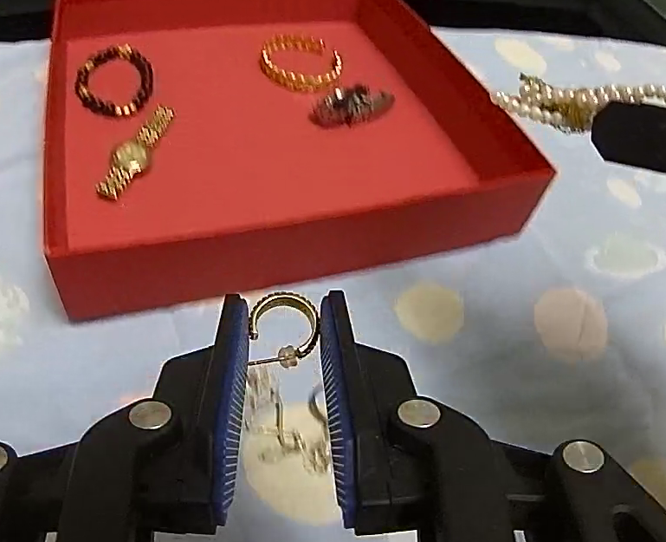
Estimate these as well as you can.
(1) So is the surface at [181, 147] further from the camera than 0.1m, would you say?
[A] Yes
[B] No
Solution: [A] Yes
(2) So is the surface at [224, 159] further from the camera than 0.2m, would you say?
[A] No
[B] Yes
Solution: [B] Yes
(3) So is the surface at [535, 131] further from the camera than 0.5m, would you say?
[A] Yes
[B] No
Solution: [B] No
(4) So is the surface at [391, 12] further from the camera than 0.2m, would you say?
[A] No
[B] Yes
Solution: [B] Yes
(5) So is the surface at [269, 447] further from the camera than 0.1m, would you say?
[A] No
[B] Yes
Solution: [B] Yes
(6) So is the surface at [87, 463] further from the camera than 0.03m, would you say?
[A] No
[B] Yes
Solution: [B] Yes
